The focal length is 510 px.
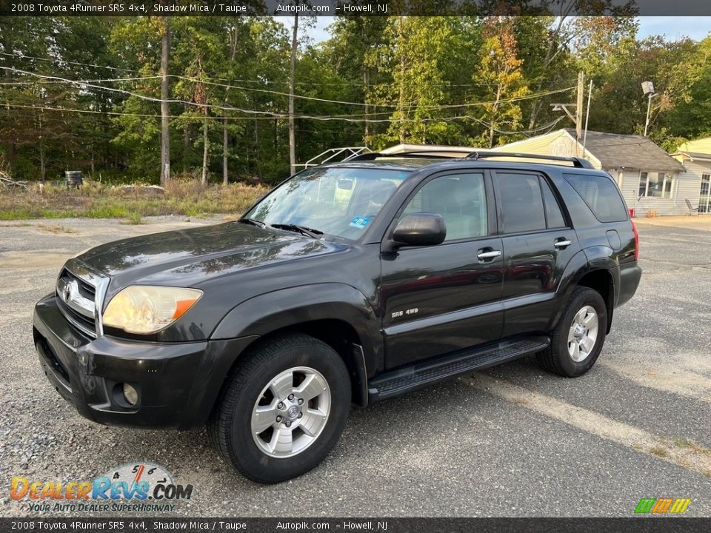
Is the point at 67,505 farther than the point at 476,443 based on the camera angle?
No

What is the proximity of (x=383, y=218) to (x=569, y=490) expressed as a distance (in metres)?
1.88

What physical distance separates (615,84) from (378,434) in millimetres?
53429

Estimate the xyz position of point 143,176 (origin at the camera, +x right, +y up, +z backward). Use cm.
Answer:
(-1816, 770, -4362)

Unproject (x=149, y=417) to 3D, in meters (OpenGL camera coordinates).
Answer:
(-0.99, -0.72, -2.44)

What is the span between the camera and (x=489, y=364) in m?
3.59

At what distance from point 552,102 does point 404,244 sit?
44.5m

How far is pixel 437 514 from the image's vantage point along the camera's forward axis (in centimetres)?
259

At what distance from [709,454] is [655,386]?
1124 millimetres

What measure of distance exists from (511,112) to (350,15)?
14457 millimetres

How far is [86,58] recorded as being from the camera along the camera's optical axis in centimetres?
4141

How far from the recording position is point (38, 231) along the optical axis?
1366 cm

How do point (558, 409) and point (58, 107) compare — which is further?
point (58, 107)

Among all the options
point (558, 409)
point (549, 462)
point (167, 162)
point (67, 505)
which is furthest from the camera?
point (167, 162)

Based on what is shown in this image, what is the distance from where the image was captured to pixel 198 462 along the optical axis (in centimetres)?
295

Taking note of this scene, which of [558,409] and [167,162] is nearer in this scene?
[558,409]

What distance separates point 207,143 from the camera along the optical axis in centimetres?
3591

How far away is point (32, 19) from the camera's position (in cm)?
3803

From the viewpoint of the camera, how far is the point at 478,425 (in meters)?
3.51

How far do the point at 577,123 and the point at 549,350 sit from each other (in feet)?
73.1

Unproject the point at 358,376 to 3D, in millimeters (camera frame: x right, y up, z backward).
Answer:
(20, -649, -3010)

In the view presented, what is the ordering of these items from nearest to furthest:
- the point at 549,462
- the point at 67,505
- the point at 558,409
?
the point at 67,505 < the point at 549,462 < the point at 558,409

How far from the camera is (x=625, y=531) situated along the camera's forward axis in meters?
2.50
